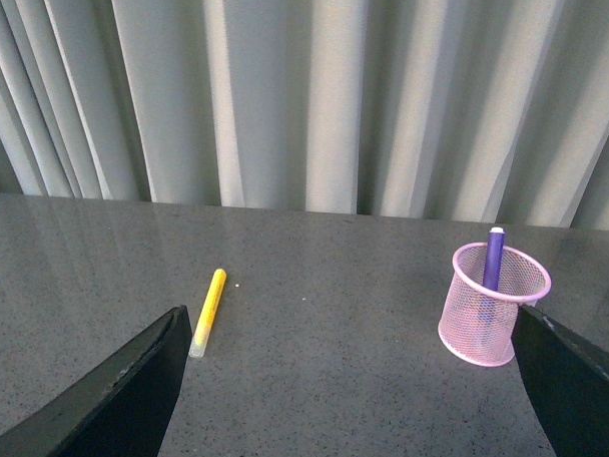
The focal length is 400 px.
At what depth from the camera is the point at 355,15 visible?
1.682 ft

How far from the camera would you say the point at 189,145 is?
0.659 meters

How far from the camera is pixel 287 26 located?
1.823 ft

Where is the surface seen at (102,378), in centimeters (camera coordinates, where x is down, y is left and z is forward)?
(2.7, 3.6, 7.1)

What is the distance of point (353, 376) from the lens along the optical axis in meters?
0.382

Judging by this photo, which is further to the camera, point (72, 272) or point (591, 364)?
point (72, 272)

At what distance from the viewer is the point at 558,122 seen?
60.4 cm

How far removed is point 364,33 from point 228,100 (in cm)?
20.7

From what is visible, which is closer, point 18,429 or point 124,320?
point 18,429

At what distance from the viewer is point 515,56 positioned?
1.735 ft

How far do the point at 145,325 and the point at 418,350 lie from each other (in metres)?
0.294

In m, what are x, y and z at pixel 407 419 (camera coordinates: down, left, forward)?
(0.167, -0.090, 0.343)

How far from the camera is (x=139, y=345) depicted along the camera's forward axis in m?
0.081

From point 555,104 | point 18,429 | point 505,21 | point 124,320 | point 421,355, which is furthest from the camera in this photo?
point 555,104

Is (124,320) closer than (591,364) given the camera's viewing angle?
No

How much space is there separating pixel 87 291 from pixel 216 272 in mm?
157

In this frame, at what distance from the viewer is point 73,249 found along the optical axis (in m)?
0.567

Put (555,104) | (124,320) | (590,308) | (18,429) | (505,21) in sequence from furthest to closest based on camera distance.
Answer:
(555,104), (505,21), (590,308), (124,320), (18,429)

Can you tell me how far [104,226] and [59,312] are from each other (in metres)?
0.202

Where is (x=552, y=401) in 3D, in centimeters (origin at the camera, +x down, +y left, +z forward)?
(3.7, -5.3, 8.4)

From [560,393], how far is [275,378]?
0.327 meters

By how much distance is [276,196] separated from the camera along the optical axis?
27.20 inches

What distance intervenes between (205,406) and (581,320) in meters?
0.435
